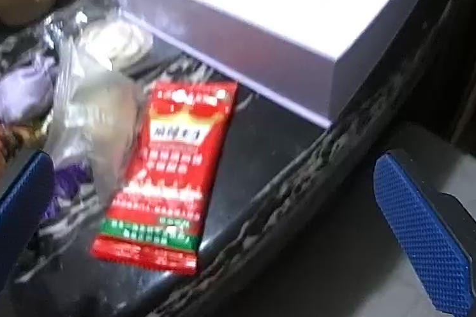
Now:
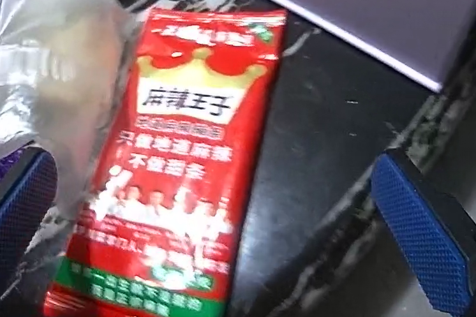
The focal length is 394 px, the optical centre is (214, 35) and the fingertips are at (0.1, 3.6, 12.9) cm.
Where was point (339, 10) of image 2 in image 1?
[269, 83]
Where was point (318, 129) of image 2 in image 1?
[254, 148]
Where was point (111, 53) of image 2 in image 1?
[132, 111]
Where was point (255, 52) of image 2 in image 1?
[218, 106]
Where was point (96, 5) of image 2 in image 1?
[123, 82]
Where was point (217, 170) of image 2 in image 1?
[195, 168]
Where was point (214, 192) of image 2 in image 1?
[194, 179]
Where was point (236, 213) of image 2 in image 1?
[205, 190]
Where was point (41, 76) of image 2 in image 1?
[96, 121]
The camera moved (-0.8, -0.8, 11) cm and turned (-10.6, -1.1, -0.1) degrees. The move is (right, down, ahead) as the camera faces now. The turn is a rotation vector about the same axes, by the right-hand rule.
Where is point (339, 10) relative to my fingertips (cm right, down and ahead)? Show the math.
In image 1: (269, 83)
Lens distortion: small
Without the rotation = (269, 83) rotated by (10.6, 1.1, 0.1) degrees = (276, 10)
Disparity in x = 276 - 339 = -63 px
Pixels from centre = 276 - 214 = 62 px
Depth = (focal length * move right - pixels from centre * move ahead) / disparity = (394 * (-0.8) - 62 * 11) / (-63) = (-315.2 - 682) / (-63) = -997.2 / (-63) = 15.8 cm
Right of the camera: about 5.2 cm
Down from the camera: about -1.1 cm
From the fingertips = (right, down, depth) - fingertips = (5.2, -1.1, 15.8) - (0.1, 3.6, 12.9) = (5.1, -4.7, 2.9) cm
Would closing now pinch that exact spot? no
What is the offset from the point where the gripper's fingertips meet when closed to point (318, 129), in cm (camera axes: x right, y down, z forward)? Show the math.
In image 1: (254, 148)
Lens distortion: small
Without the rotation = (254, 148) rotated by (10.6, 1.1, 0.1) degrees = (260, 72)
Disparity in x = 260 - 318 = -58 px
Pixels from centre = 260 - 214 = 46 px
Depth = (focal length * move right - pixels from centre * move ahead) / disparity = (394 * (-0.8) - 46 * 11) / (-58) = (-315.2 - 506) / (-58) = -821.2 / (-58) = 14.2 cm
Right of the camera: about 3.9 cm
Down from the camera: about 3.5 cm
From the fingertips = (right, down, depth) - fingertips = (3.9, 3.5, 14.2) - (0.1, 3.6, 12.9) = (3.8, -0.1, 1.3) cm
Would closing now pinch that exact spot? maybe
